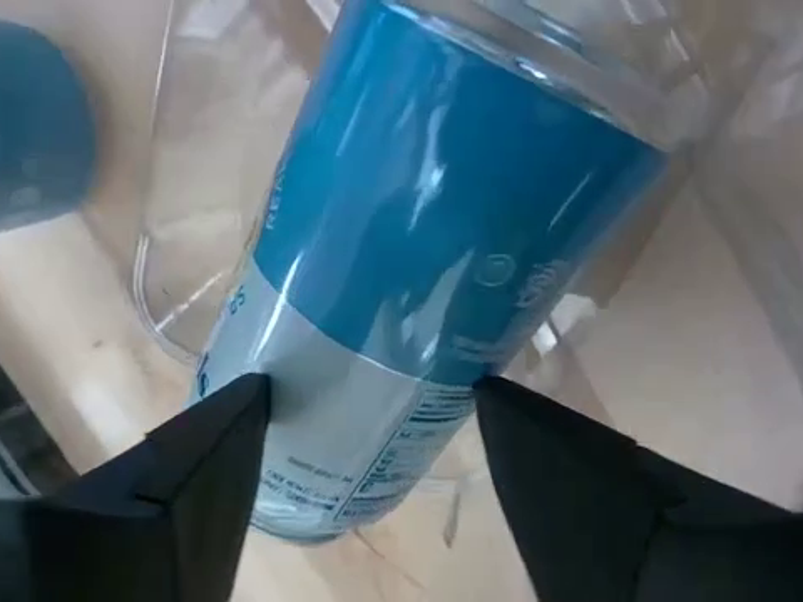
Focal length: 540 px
- Please give the three-axis offset from the jaws to the blue can @ (432, 286). [centimetres] Count left and up and forward as positive.
= [-0.6, +2.9, -1.5]
